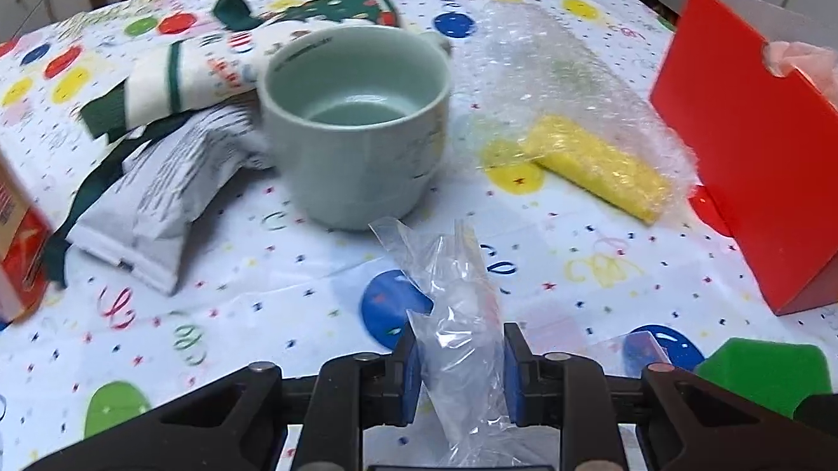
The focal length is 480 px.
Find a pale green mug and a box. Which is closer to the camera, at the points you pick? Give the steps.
Pale green mug: at (354, 99), depth ~ 25.1 cm
Box: at (823, 225), depth ~ 19.1 cm
Depths: 19.1 < 25.1
Answer: box
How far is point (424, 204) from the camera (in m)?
0.25
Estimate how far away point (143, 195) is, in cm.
18.8
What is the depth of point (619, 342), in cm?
21.0
